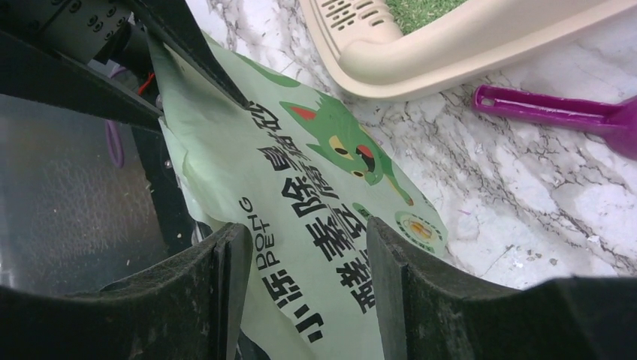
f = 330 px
Prompt: Measured from the gripper's fingertips, which is closer: the litter box located at (387, 65) or the magenta plastic scoop located at (607, 120)?
Response: the litter box

Prompt: Look at the bag located at (286, 172): is the magenta plastic scoop located at (607, 120) to its left or its right in the photo?
Response: right

Prompt: Which way does the litter box located at (387, 65) have to go in the picture to reach the bag located at (286, 172)? Up or down?
Response: down

Prompt: The litter box located at (387, 65) is staying where it is; to get the bag located at (286, 172) there, must it go farther from the camera or closer to it?
Response: farther

